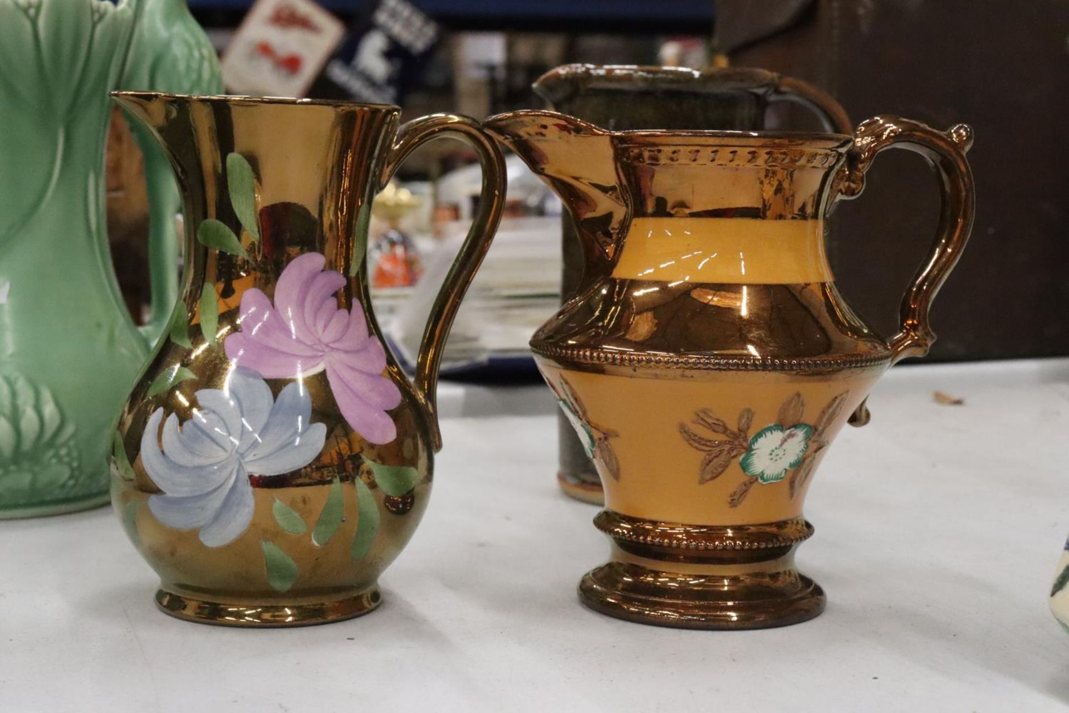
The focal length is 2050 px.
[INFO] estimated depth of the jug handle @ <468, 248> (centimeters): 67.0
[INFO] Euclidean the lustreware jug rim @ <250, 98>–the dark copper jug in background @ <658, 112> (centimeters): 21.4
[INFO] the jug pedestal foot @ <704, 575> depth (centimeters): 63.9
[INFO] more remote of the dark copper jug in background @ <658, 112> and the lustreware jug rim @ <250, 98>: dark copper jug in background
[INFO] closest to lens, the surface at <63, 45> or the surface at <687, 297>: surface at <687, 297>
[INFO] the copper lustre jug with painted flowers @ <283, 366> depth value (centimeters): 61.9
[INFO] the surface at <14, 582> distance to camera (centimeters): 68.6
